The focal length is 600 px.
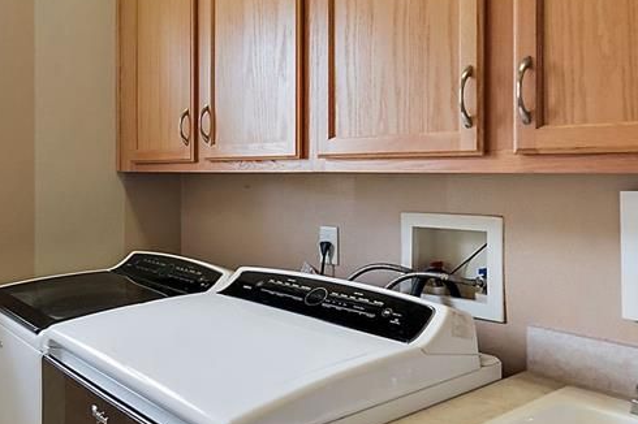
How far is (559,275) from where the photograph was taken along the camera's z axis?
1.49 metres

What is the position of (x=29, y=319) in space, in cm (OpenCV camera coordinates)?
(-79, 29, 155)

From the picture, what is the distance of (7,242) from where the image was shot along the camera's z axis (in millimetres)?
1985

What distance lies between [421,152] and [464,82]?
0.56 ft

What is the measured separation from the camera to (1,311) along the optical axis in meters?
1.67

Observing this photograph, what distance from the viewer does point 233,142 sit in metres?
1.74

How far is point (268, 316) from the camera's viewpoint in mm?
1533

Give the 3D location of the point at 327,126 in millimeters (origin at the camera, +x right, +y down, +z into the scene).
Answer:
(12, -212, 1485)

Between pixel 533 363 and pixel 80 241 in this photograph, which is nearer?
pixel 533 363

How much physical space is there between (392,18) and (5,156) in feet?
4.66

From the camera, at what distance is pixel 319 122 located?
1507 mm

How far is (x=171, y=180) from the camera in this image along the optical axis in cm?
247

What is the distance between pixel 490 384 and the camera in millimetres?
1463

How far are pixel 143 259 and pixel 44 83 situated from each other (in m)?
0.75

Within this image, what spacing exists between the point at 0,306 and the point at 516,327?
1433mm

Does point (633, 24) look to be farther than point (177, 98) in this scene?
No

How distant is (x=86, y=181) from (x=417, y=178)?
1.24 meters

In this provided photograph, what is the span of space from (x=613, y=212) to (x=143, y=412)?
106cm

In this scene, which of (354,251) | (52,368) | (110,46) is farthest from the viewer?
(110,46)

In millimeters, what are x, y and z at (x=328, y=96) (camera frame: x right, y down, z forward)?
(15, -284, 1477)

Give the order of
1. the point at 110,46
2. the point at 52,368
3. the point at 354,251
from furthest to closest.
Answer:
the point at 110,46 > the point at 354,251 > the point at 52,368

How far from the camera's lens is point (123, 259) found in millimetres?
2304
